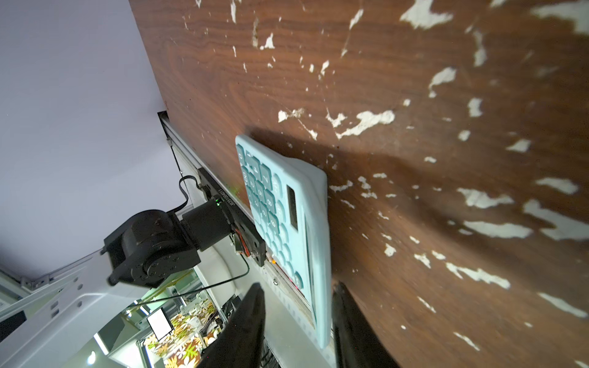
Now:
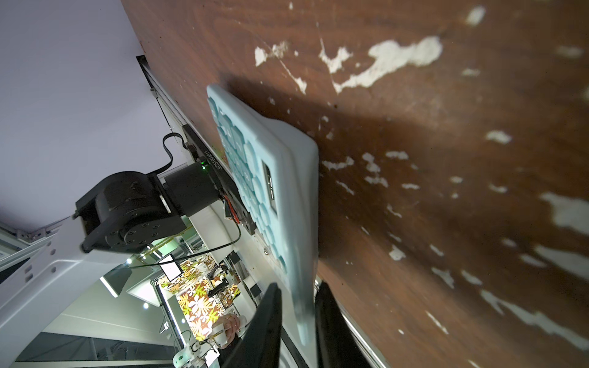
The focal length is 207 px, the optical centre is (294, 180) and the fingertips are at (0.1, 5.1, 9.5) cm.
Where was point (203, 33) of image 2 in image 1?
[235, 99]
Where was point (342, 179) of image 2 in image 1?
[345, 197]
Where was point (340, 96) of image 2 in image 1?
[341, 141]
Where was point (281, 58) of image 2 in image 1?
[299, 118]
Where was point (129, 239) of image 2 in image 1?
[151, 272]
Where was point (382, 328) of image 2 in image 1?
[388, 331]
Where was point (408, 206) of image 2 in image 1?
[392, 210]
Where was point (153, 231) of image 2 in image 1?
[173, 264]
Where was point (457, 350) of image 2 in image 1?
[444, 326]
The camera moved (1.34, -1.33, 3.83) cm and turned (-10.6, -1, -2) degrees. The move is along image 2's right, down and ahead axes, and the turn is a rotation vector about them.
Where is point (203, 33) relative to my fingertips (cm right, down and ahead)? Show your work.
Same point in image 1: (235, 99)
Lens distortion: small
With the camera's turn undone = (235, 99) rotated by (10.6, 1, 2) degrees = (237, 49)
Parallax in x = 237 − 203 = 34 px
Pixels from centre = 237 − 294 = -57 px
Depth = (focal length × move right − pixels from centre × move ahead) / parallax = (207 × 1.34 − (-57) × 3.83) / 34 = (277.38 − (-218.31)) / 34 = 495.69 / 34 = 14.6 cm
Right of the camera ≈ -6.5 cm
Down from the camera ≈ -9.7 cm
From the fingertips = (right, down, depth) − fingertips = (-6.5, -9.7, 14.6) − (0.1, 5.1, 9.5) = (-6.6, -14.8, 5.1) cm
If I closed now, would that point be between the fingertips? no
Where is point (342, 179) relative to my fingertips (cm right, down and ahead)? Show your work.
Same point in image 1: (345, 197)
Lens distortion: small
With the camera's turn undone = (345, 197) rotated by (10.6, 1, 2) degrees = (349, 160)
Parallax in y = 160 − 179 = -19 px
Pixels from centre = 160 − 180 = -20 px
Depth = (focal length × move down − pixels from centre × move ahead) / parallax = (207 × (-1.33) − (-20) × 3.83) / (-19) = (-275.31 − (-76.6)) / (-19) = -198.71 / (-19) = 10.5 cm
Right of the camera = (x − centre x) × depth / focal length = (342 − 294) × 10.5 / 207 = 2.4 cm
Down from the camera = (y − centre y) × depth / focal length = (179 − 180) × 10.5 / 207 = -0.1 cm
From the fingertips = (right, down, depth) − fingertips = (2.4, -0.1, 10.5) − (0.1, 5.1, 9.5) = (2.3, -5.2, 1.0) cm
If I closed now, would that point be between the fingertips? no
